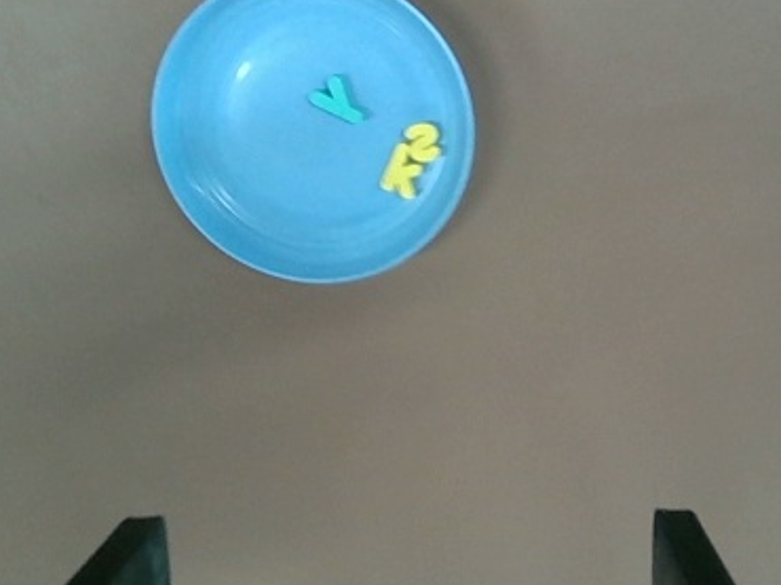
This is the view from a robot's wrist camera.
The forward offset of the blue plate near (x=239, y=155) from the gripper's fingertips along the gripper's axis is 37 centimetres.
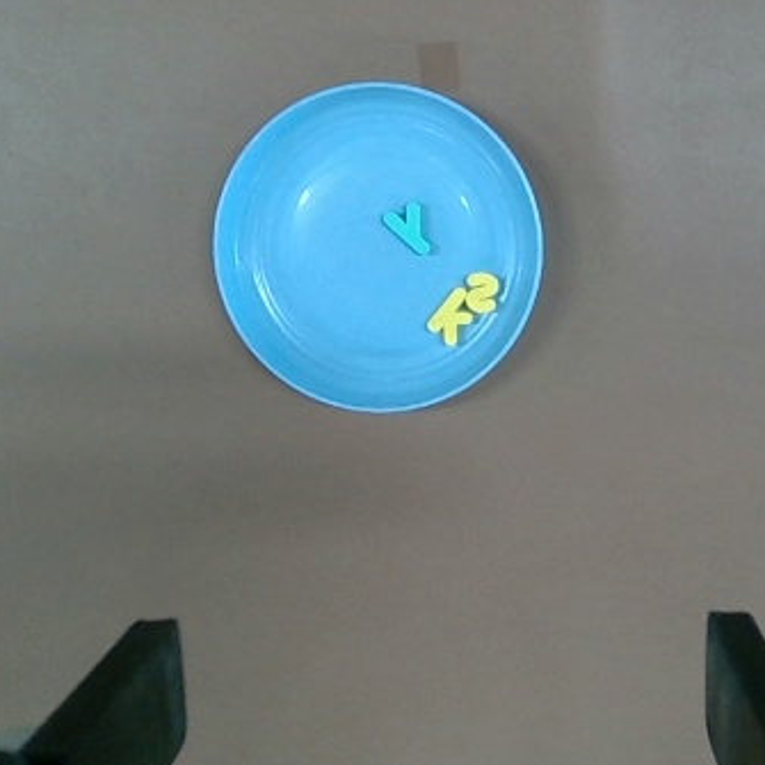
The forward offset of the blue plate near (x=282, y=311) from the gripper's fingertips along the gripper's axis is 39 centimetres.
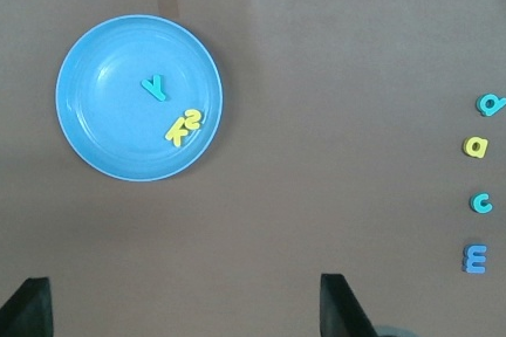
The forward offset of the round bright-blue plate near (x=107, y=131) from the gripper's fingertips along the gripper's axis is 40 centimetres.
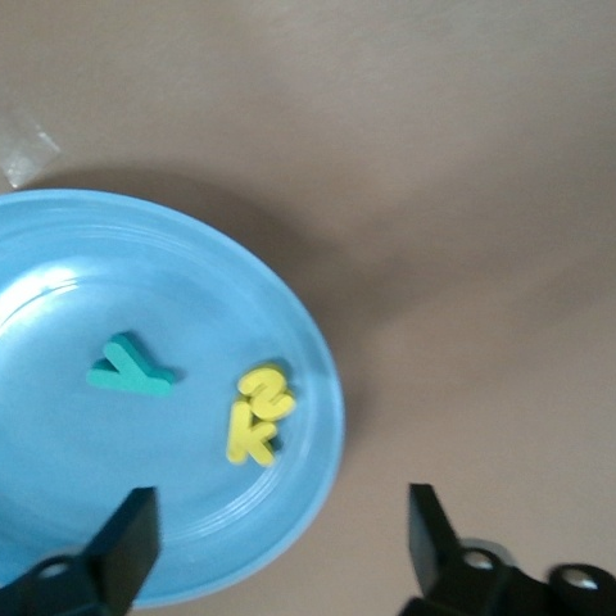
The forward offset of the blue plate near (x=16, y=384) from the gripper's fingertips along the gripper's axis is 5 centimetres.
